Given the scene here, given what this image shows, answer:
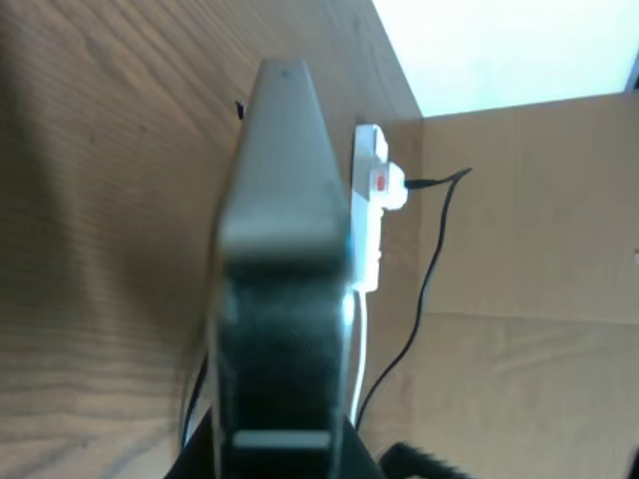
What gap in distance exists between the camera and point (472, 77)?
91.5 cm

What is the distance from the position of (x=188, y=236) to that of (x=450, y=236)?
776 millimetres

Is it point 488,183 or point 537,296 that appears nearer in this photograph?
point 537,296

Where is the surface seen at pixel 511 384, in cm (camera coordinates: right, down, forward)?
(34.0, 25.9, 90.8)

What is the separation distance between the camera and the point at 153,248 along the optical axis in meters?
0.272

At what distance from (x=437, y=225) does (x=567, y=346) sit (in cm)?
31.3

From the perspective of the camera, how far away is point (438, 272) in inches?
39.22

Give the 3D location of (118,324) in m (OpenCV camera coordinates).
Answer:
(-0.105, 0.044, 0.247)

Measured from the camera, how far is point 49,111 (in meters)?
0.206

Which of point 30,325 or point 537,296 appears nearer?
point 30,325

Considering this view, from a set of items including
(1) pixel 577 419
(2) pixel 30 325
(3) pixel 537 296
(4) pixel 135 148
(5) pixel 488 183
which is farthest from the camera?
(5) pixel 488 183

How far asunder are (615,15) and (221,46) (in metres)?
0.670

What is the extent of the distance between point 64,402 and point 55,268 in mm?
62

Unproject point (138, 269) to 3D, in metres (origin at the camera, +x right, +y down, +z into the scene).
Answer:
(-0.100, 0.017, 0.262)

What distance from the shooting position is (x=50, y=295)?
0.208 meters

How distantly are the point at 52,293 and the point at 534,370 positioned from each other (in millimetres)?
874

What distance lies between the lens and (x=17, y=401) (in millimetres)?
193

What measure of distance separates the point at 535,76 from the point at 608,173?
218 millimetres

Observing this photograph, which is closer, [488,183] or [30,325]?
[30,325]

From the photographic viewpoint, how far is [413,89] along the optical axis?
0.958 metres

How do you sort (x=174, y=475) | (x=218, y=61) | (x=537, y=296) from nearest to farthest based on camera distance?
(x=174, y=475), (x=218, y=61), (x=537, y=296)

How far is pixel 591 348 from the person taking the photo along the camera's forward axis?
873mm

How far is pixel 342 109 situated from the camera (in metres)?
0.580
